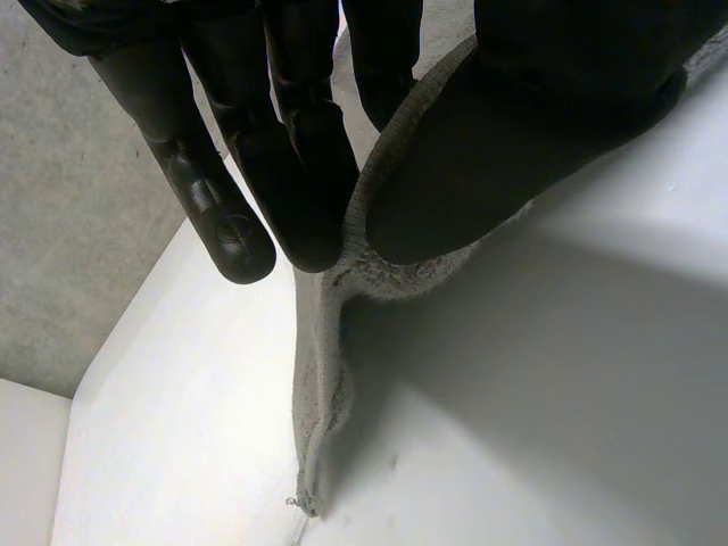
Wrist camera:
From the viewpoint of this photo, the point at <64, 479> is 48cm away.
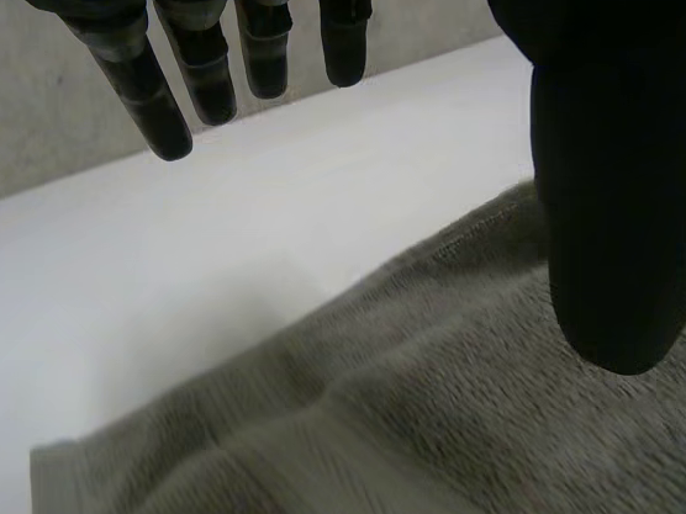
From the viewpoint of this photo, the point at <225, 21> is 60cm away.
